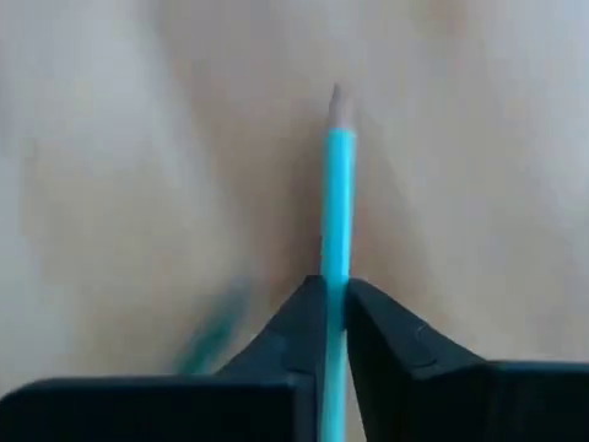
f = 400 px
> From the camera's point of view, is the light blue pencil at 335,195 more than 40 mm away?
Yes.
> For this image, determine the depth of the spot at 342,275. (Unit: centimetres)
Estimated at 10.4 cm.
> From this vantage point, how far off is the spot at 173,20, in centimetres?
I'd say 11.2 cm.
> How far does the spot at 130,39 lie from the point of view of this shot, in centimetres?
It's 11.2 cm away.
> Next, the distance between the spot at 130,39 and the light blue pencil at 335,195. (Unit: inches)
Best guess: 2.9 in.
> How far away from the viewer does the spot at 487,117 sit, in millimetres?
The spot at 487,117 sits about 114 mm away.
